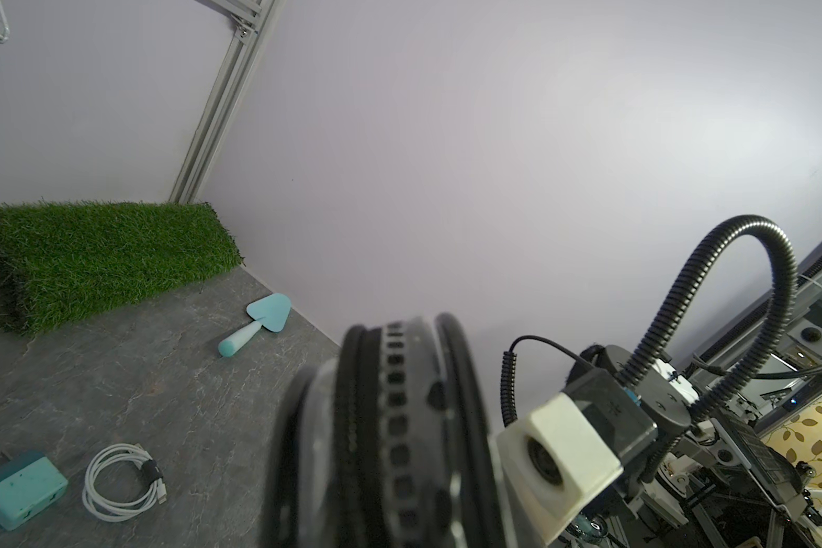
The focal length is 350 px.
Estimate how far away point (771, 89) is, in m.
0.56
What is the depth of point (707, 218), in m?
0.62
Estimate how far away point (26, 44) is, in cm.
40.9
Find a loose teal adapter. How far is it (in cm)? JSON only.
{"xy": [21, 487], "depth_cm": 30.3}
